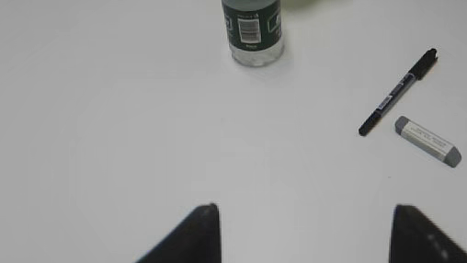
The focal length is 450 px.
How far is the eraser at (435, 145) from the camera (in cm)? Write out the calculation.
Real span ≈ 6.6 cm
Endpoints: (395, 122), (460, 160)
Span in the image = √((460 − 395)² + (160 − 122)²) = 75 px
Depth = focal length × real span ÷ span in the image = 450 × 6.6 ÷ 75 = 39.6 cm
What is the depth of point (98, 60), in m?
0.508
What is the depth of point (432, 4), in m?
0.556
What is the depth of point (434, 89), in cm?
46.7
